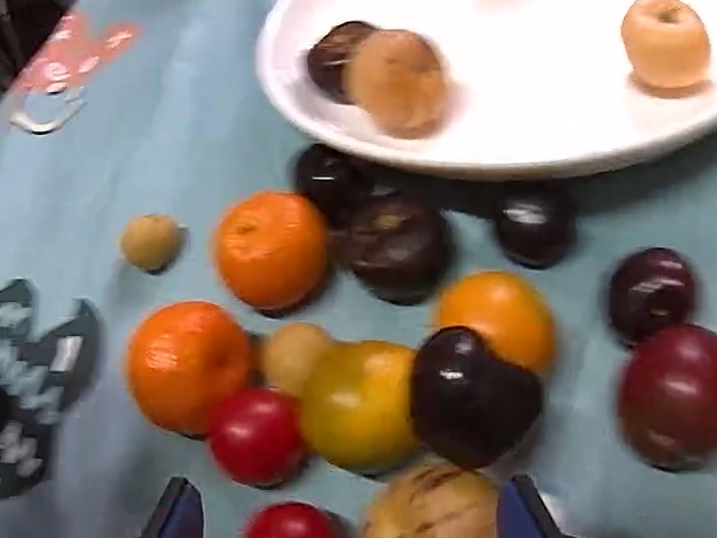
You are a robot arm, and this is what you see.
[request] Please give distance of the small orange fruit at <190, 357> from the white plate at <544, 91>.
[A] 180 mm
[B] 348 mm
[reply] A
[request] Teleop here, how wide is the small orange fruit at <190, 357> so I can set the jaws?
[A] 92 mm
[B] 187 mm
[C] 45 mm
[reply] C
